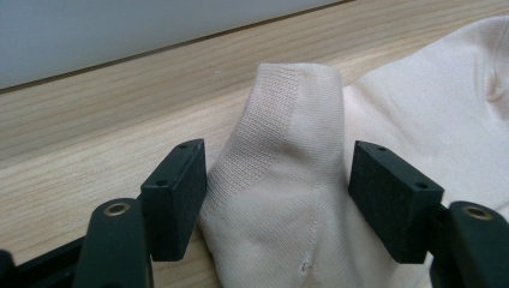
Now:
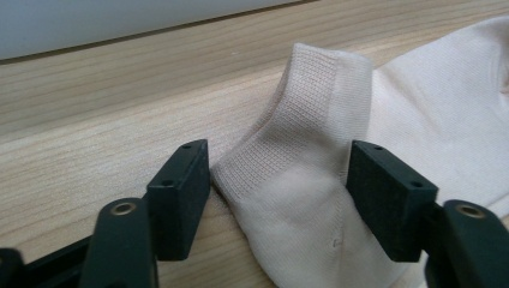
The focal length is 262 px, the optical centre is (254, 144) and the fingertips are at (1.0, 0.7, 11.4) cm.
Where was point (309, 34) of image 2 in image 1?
[293, 48]
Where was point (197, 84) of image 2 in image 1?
[180, 105]
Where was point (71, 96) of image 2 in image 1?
[55, 123]
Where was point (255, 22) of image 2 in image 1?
[239, 39]
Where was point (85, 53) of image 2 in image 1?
[70, 80]
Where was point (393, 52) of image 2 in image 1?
[380, 61]
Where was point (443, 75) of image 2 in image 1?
[419, 86]
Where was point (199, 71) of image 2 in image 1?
[182, 92]
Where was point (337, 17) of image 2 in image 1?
[323, 29]
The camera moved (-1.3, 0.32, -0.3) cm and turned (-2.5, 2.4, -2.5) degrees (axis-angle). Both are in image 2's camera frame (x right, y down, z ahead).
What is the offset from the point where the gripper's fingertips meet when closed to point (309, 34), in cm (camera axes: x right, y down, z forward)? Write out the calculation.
In image 1: (293, 48)
Lens distortion: small
With the camera's turn undone = (293, 48) rotated by (2.5, -2.4, 2.5) degrees = (287, 37)
Parallax in x = 287 - 309 = -22 px
Pixels from centre = 287 - 254 = 33 px
Depth = (focal length * move right - pixels from centre * move ahead) / parallax = (262 * (-1.3) - 33 * (-0.3)) / (-22) = (-340.6 - (-9.9)) / (-22) = -330.7 / (-22) = 15.0 cm
Right of the camera = (x - centre x) * depth / focal length = (309 - 254) * 15.0 / 262 = 3.1 cm
Down from the camera = (y - centre y) * depth / focal length = (34 - 144) * 15.0 / 262 = -6.3 cm
Offset = (right, down, depth) - fingertips = (3.1, -6.3, 15.0) - (1.0, 0.7, 11.4) = (2.1, -7.0, 3.6) cm
Between the fingers? no
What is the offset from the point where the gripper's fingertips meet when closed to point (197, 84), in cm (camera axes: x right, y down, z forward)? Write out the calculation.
In image 1: (180, 105)
Lens distortion: small
With the camera's turn undone = (180, 105) rotated by (2.5, -2.4, 2.5) degrees = (169, 89)
Parallax in x = 169 - 197 = -28 px
Pixels from centre = 169 - 254 = -85 px
Depth = (focal length * move right - pixels from centre * move ahead) / parallax = (262 * (-1.3) - (-85) * (-0.3)) / (-28) = (-340.6 - 25.5) / (-28) = -366.1 / (-28) = 13.1 cm
Right of the camera = (x - centre x) * depth / focal length = (197 - 254) * 13.1 / 262 = -2.8 cm
Down from the camera = (y - centre y) * depth / focal length = (84 - 144) * 13.1 / 262 = -3.0 cm
Offset = (right, down, depth) - fingertips = (-2.8, -3.0, 13.1) - (1.0, 0.7, 11.4) = (-3.8, -3.7, 1.7) cm
Between the fingers? no
